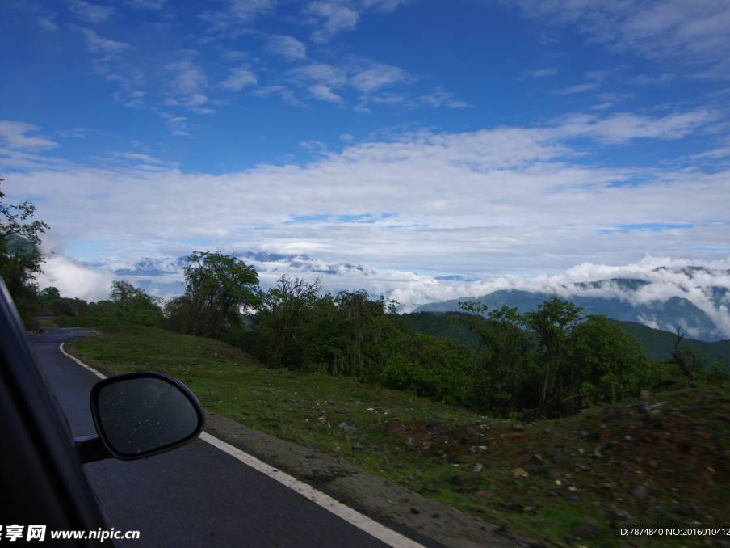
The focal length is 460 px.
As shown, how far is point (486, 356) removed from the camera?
2583cm

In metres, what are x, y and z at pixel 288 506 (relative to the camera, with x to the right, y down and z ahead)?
(-0.70, 2.13, 4.23)

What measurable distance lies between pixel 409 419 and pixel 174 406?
22.2 ft

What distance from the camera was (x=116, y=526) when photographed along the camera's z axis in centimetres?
376

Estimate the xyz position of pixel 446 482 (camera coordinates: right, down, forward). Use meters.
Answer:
(0.99, 2.55, 5.54)

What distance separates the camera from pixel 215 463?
18.0 feet

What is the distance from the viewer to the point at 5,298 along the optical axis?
3.71 feet

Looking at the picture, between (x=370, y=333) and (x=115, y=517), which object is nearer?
(x=115, y=517)

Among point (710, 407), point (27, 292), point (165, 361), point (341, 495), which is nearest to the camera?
point (341, 495)

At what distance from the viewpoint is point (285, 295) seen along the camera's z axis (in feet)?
95.6

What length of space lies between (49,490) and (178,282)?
56404 mm

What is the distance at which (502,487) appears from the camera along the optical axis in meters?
5.25

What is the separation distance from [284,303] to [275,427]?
21.9m

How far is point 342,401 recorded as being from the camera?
1183cm

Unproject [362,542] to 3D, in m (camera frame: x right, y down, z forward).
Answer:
(-0.01, 2.10, 3.58)

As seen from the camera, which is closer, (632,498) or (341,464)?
(632,498)

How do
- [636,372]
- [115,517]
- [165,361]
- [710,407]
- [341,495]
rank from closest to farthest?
[115,517], [341,495], [710,407], [165,361], [636,372]

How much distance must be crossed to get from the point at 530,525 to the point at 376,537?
1604mm

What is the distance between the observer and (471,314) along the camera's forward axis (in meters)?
26.1

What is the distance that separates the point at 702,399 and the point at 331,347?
71.5 ft

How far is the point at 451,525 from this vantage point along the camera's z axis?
4.01 m

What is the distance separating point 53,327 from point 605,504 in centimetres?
7194

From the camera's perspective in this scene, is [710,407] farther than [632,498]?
Yes
